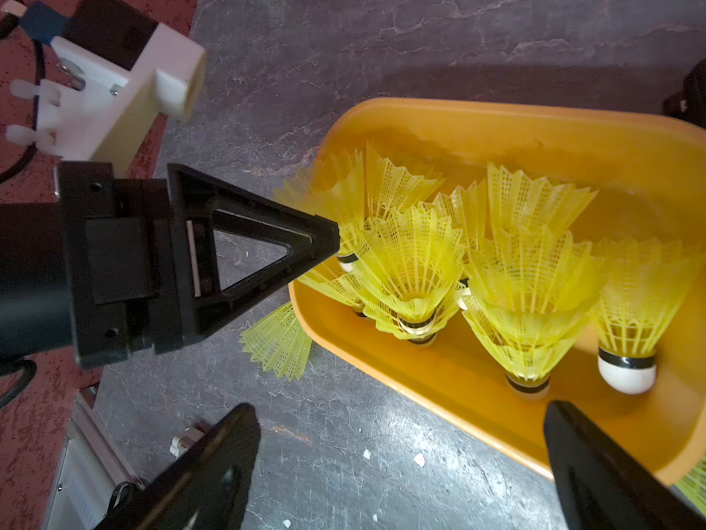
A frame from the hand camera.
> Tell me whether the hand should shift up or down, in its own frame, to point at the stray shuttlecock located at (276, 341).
down
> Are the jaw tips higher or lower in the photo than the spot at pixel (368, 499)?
higher
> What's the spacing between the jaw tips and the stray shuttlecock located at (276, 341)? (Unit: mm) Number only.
201
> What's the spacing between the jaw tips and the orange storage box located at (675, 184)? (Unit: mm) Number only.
173
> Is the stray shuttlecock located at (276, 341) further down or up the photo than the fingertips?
up
